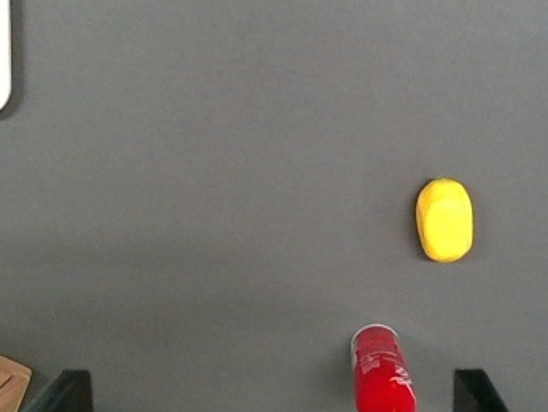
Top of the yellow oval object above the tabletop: 1.6 in
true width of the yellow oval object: 1.9 in
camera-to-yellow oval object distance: 22.4 in
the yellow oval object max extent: 3.1 in
